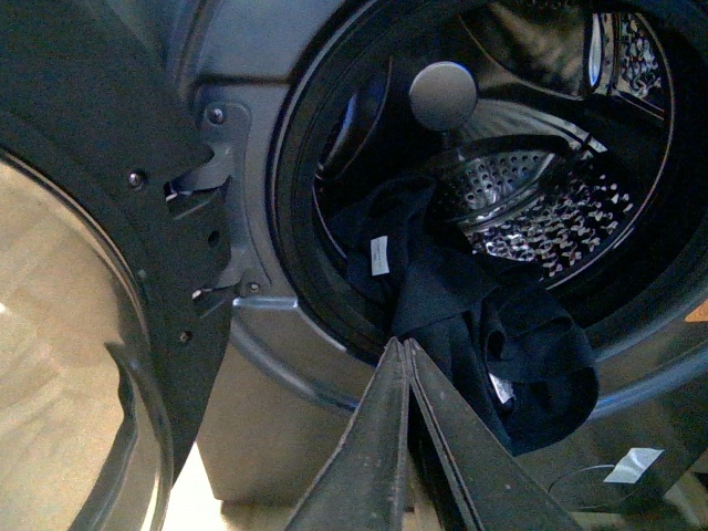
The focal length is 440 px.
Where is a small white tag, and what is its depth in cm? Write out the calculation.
Location: (379, 256)
Opposite edges: (378, 237), (380, 275)
Span in pixels = √((380 − 378)² + (275 − 237)²) = 38 px
Real span ≈ 4.1 cm
Depth = focal length × real span / span in pixels = 440 × 4.1 / 38 = 47.5 cm
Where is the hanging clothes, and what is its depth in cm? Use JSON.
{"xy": [521, 353], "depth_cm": 42.8}
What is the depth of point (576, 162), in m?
0.736
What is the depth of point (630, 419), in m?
0.481
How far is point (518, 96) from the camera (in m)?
0.709
